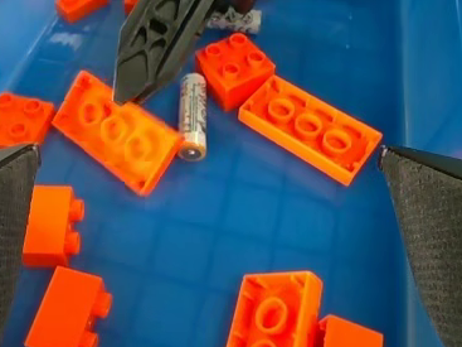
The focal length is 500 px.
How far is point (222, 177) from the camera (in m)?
0.224
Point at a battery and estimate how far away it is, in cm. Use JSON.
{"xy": [194, 83], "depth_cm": 24.2}
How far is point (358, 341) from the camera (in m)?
0.155
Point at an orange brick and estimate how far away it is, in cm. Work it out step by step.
Pixel: (62, 338)
Endpoints: (39, 307), (93, 325)
Size in the image = √((93 − 39)² + (325 − 307)²) = 57 px
Physical size ≈ 2.0 cm
Distance = focal length × physical size ÷ size in the image = 500 × 2.0 ÷ 57 = 17.5 cm
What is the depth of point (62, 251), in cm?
18.9
